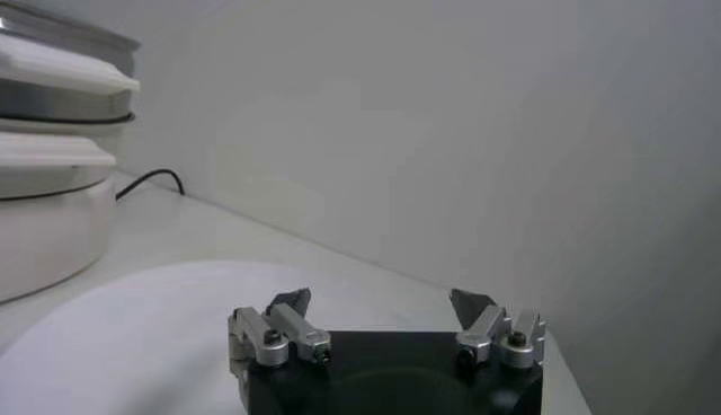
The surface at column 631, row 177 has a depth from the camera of 43.7 centimeters.
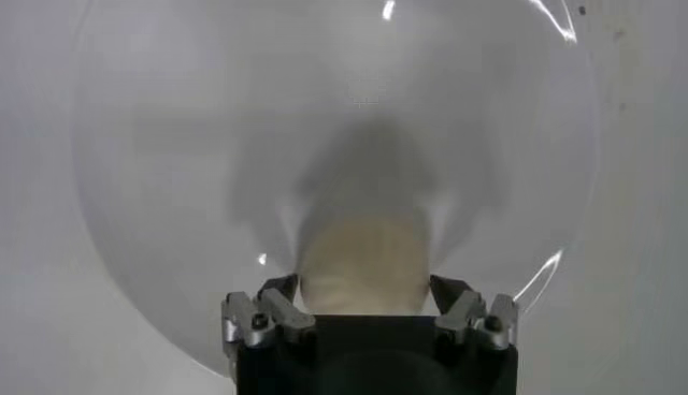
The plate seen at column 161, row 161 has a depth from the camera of 21.5 centimeters.
